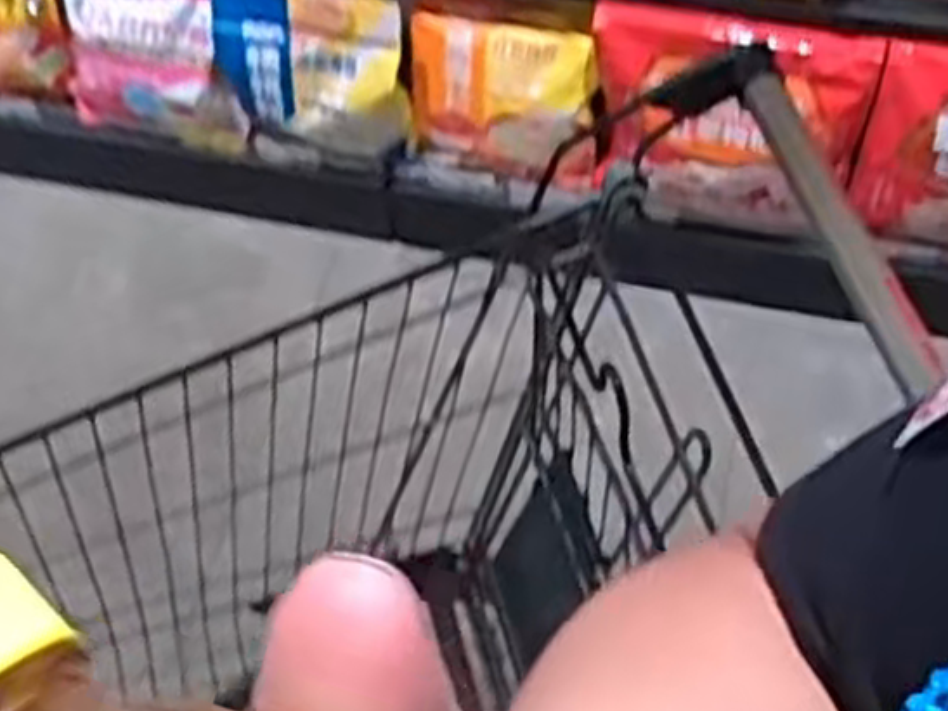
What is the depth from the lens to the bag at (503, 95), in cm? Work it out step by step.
Opposite edges: (410, 89), (597, 89)
Physical size across the line of sight ~ 22.3 cm
Size in pixels = 597 - 410 = 187 px
Focal length ~ 1320 px
Distance from the camera = focal length * physical size / size in pixels = 1320 * 22.3 / 187 = 157.4 cm
